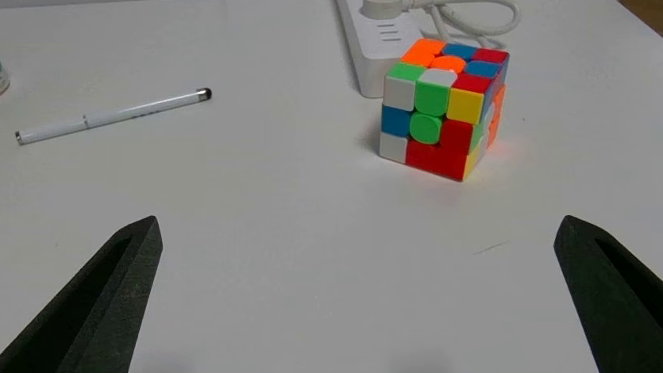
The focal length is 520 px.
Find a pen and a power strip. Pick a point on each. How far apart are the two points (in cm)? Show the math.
Pen: at (113, 115), depth ≈ 37.7 cm
Power strip: at (371, 37), depth ≈ 40.7 cm
Difference across the image ≈ 20.4 cm
Depth difference = 40.7 − 37.7 = 3.0 cm
Distance = √(difference across the image² + depth difference²) = √(20.4² + 3.0²) = 20.6 cm
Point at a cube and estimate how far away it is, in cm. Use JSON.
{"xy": [444, 108], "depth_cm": 28.7}
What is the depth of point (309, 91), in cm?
40.7
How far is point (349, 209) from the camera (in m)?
0.291
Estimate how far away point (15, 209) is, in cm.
29.9
